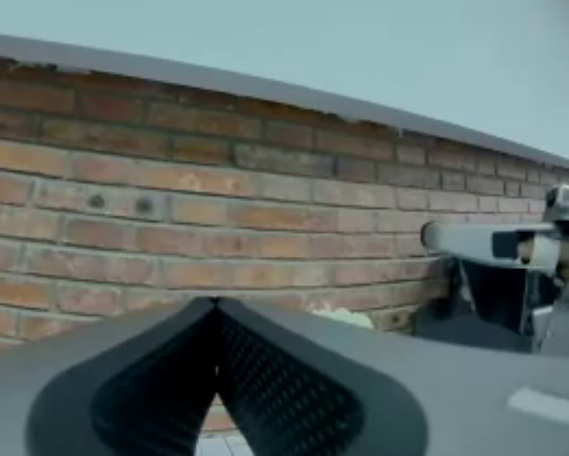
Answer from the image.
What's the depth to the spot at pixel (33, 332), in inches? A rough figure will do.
Roughly 19 inches from the viewpoint.
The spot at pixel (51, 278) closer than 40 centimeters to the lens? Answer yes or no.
no
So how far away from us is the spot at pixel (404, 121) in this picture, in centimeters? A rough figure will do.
71 centimeters.
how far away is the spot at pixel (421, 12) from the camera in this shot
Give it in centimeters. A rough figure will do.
The camera is 69 centimeters from the spot at pixel (421, 12).
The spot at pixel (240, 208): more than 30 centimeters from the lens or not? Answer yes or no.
yes
